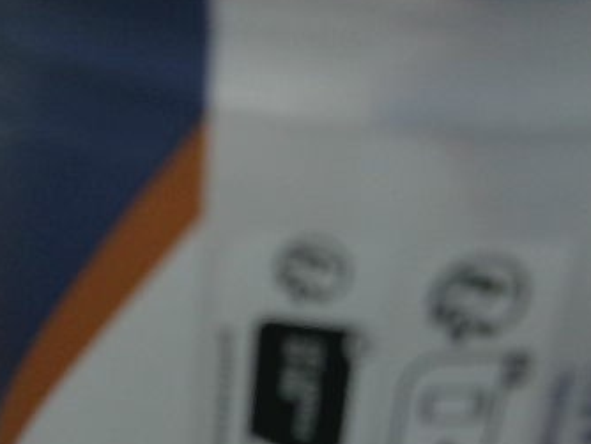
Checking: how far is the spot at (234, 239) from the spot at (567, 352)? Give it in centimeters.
6.5
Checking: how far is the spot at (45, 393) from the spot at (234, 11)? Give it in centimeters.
7.4
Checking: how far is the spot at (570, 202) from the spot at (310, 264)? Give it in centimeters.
4.3
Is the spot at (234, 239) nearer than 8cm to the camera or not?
no
